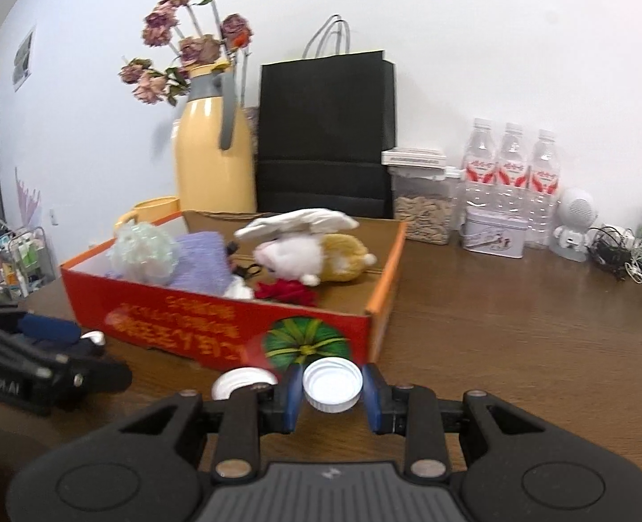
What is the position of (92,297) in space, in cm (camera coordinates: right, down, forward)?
(-21.9, 2.9, 26.1)

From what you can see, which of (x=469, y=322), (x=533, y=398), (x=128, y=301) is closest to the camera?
(x=533, y=398)

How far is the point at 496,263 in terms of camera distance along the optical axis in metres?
0.456

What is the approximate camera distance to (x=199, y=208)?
52.9 cm

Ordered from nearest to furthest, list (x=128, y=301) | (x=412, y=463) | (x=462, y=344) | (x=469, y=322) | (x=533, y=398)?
1. (x=412, y=463)
2. (x=533, y=398)
3. (x=128, y=301)
4. (x=462, y=344)
5. (x=469, y=322)

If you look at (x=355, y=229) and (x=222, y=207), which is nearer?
(x=355, y=229)

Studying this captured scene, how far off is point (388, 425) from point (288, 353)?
0.124 meters

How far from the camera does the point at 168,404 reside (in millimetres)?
77

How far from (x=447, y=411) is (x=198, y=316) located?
18.2 cm

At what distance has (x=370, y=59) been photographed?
47.5cm

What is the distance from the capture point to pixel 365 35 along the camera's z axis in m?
0.562

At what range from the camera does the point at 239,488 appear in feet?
0.151

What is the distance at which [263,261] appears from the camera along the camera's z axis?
298 mm

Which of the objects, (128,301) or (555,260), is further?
(555,260)

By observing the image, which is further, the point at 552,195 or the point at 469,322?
the point at 552,195

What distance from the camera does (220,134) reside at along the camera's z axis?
18.69 inches

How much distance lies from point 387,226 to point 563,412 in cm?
27.6

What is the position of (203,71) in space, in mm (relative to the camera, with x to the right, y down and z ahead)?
(-199, -324, 470)

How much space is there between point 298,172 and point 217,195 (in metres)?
0.162

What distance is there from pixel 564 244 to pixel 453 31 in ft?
1.515

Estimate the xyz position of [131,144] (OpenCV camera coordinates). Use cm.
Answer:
(-61.2, -38.9, 90.0)

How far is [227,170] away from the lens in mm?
515

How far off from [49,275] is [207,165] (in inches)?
65.17
